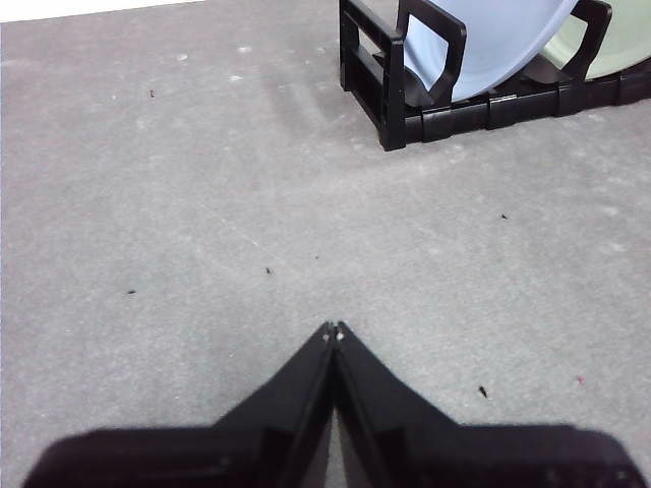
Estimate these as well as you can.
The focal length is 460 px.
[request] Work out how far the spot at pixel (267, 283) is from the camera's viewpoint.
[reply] 24.8 cm.
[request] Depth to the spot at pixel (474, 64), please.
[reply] 34.6 cm.
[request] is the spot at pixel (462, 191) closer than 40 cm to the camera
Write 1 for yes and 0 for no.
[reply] 1
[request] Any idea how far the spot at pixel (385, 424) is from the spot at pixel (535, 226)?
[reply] 22.9 cm.
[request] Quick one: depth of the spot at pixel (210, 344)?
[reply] 22.1 cm.
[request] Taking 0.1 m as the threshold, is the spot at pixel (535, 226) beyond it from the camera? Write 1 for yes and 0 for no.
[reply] 1
